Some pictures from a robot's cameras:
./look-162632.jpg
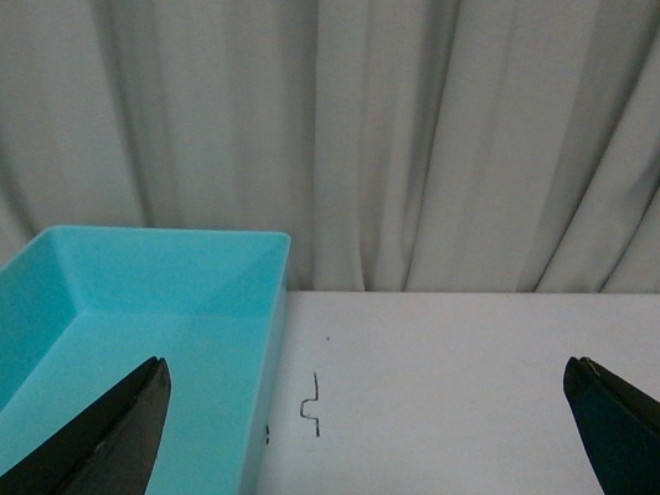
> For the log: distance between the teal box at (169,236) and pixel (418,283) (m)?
0.279 m.
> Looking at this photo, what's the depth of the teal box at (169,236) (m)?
0.478 m.
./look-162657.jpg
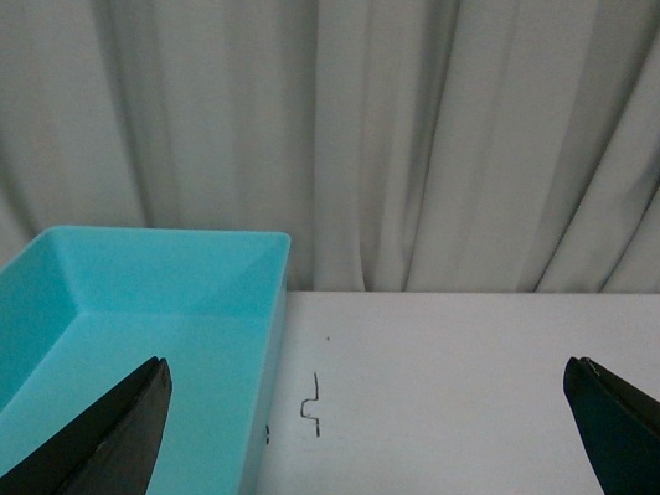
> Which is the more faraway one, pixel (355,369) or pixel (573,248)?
Pixel (573,248).
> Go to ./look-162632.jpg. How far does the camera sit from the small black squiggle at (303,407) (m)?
0.427 m.
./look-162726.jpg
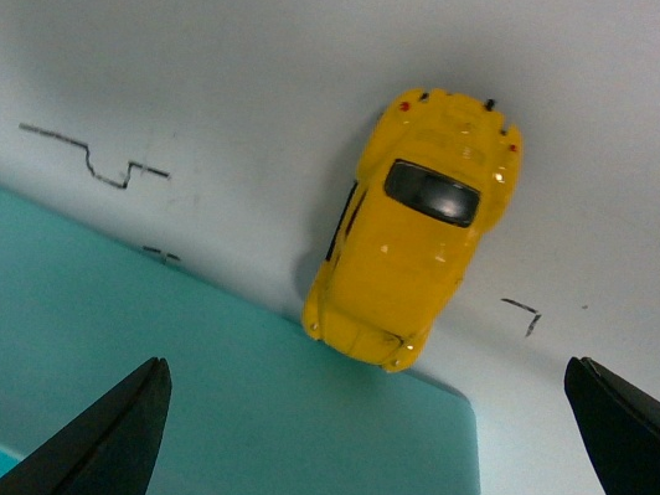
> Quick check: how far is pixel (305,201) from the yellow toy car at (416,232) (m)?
0.060 m.
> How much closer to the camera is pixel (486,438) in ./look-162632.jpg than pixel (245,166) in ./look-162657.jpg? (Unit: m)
0.074 m.
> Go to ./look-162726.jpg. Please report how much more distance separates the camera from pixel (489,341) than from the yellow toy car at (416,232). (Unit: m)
0.048 m.
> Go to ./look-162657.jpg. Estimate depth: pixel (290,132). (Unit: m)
0.470 m.
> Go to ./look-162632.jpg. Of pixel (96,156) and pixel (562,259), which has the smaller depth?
Pixel (96,156).
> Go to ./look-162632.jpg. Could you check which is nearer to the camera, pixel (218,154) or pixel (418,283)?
Pixel (218,154).
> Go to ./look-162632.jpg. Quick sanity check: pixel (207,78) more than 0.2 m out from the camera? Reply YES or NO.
YES.
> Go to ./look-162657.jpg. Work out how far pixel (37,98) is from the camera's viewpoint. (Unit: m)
0.445 m.
